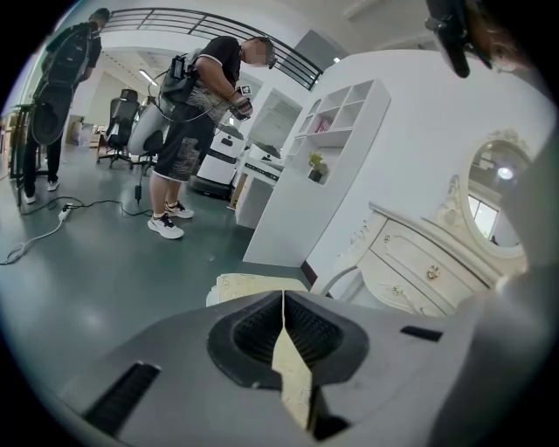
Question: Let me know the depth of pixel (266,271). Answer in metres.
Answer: ~1.017 m

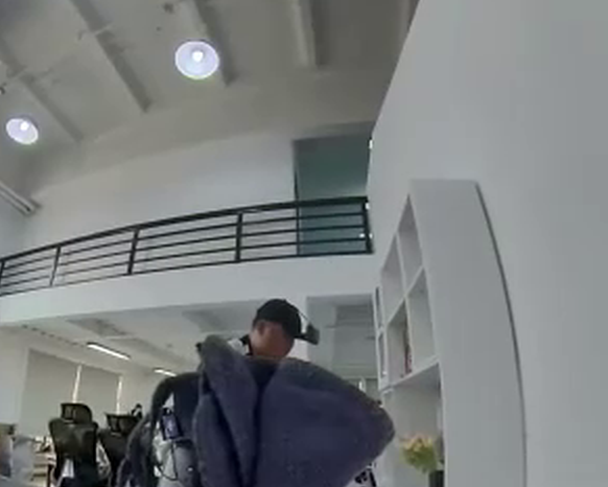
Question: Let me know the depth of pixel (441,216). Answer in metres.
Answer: ~1.122 m

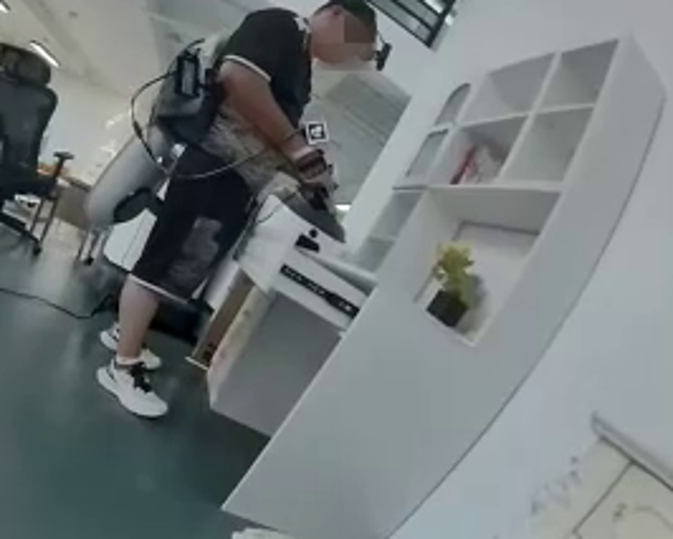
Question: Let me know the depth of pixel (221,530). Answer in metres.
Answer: ~0.831 m

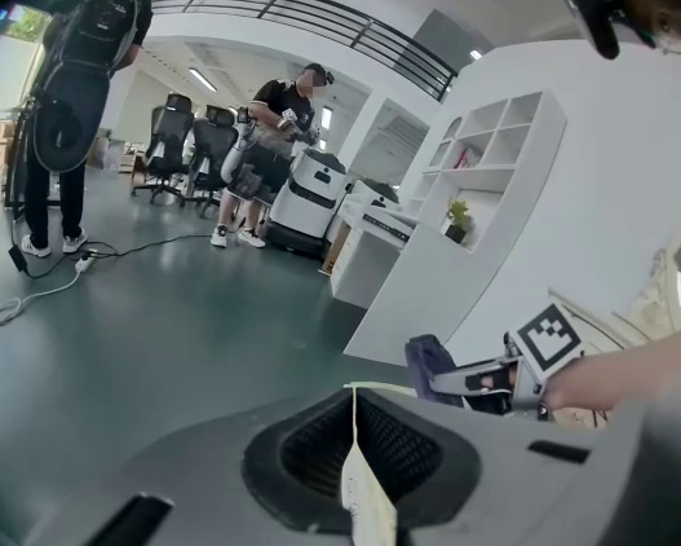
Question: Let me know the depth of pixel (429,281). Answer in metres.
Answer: ~0.880 m

